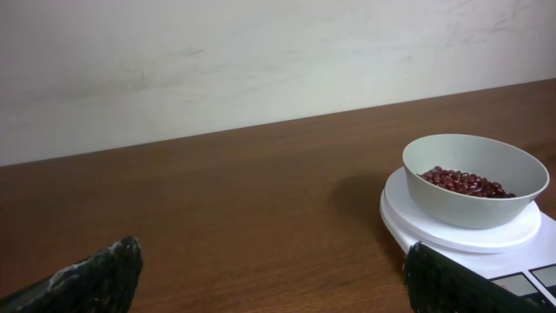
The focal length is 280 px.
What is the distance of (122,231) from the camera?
37.1 cm

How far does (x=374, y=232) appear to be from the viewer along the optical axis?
324 mm

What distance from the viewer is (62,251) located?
13.79 inches

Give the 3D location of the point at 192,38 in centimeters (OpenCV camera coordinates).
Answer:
(-16.5, -22.7, 53.7)

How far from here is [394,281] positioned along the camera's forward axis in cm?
26.8

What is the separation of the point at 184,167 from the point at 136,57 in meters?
0.238

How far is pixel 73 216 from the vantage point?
0.411m

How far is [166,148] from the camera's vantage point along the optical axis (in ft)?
1.905

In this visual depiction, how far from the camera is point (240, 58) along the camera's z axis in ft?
1.861

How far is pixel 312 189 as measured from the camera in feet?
1.339

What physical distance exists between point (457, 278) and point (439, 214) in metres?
0.220

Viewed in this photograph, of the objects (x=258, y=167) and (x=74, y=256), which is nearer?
(x=74, y=256)

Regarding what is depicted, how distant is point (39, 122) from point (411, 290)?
72.5 centimetres

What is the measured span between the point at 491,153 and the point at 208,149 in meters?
0.448

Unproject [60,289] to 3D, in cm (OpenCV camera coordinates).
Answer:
(-4.9, 3.0, 6.2)

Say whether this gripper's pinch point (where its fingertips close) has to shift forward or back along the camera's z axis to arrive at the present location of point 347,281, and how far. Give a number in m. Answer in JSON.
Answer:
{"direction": "forward", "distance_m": 0.180}

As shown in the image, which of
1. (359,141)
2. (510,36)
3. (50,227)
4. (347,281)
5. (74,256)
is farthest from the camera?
(510,36)

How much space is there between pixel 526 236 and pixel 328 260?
0.594 ft

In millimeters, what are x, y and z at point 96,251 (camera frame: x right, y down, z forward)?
(-224, 116, 344)

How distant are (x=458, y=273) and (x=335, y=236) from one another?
0.854 feet

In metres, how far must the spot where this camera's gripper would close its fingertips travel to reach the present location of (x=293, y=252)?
0.230

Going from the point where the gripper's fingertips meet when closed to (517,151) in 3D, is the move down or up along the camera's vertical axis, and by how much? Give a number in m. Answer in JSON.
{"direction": "up", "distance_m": 0.039}

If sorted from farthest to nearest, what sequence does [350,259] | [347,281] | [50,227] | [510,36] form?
[510,36]
[50,227]
[350,259]
[347,281]

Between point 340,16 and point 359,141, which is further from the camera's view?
point 340,16

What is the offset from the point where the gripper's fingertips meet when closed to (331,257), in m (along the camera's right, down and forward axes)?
(0.057, 0.074, 0.205)

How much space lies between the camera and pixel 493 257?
0.819 feet

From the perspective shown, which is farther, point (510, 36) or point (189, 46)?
point (510, 36)
